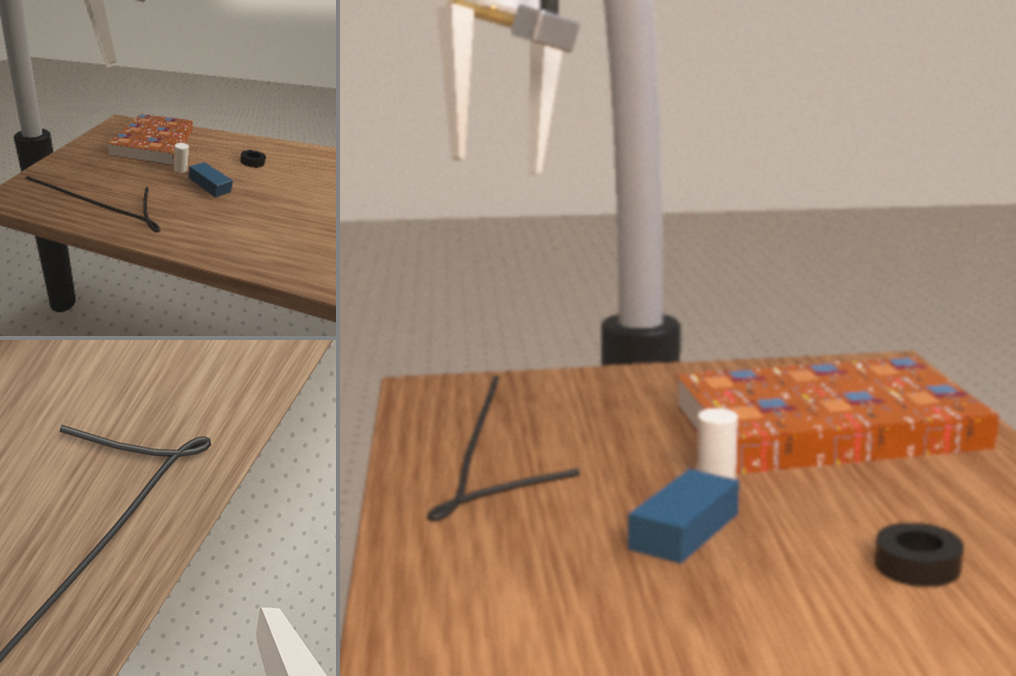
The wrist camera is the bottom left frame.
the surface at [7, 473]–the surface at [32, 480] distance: 2.1cm
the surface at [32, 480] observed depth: 31.8cm
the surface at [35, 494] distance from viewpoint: 32.0cm
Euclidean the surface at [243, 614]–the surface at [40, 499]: 92.3cm
